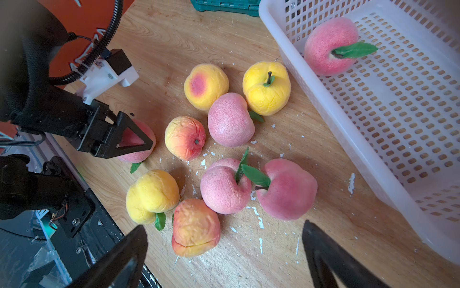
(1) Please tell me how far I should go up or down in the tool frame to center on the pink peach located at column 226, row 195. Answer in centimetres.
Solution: The TCP, moving up or down in the gripper frame to center on the pink peach located at column 226, row 195, needs to go 6.3 cm down.
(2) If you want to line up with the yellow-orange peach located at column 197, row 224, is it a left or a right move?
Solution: The answer is left.
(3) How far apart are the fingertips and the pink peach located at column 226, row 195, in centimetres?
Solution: It's 11.3 cm.
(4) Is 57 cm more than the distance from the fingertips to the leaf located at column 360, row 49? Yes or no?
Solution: yes
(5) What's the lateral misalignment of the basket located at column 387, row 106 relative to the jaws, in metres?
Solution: Roughly 0.245 m to the right for the basket located at column 387, row 106.
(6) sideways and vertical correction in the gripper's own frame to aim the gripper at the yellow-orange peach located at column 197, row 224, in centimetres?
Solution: The alignment correction needed for the yellow-orange peach located at column 197, row 224 in the gripper's frame is 3.9 cm to the left and 10.1 cm down.
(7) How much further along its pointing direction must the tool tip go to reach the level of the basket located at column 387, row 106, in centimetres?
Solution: 18.1 cm more.
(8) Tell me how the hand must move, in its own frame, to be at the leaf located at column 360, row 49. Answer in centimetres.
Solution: Measured from the fingertips in the gripper's own frame, the leaf located at column 360, row 49 lies 17.6 cm to the right, 9.3 cm up and 17.9 cm forward.
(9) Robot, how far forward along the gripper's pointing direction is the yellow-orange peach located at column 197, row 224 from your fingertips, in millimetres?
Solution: About 83 mm.
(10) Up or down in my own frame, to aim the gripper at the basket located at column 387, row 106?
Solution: For pointing at the basket located at column 387, row 106, the required vertical shift in gripper coordinates is up.
